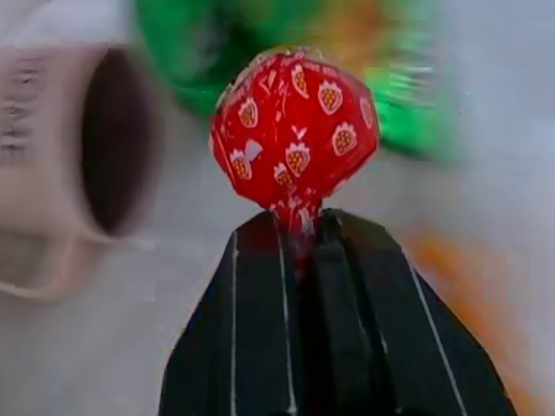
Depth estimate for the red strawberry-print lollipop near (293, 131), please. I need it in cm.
9.2 cm
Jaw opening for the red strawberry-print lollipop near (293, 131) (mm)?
25 mm
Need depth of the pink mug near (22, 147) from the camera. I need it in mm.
201 mm
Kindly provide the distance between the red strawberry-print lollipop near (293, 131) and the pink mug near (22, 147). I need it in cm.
13.8 cm
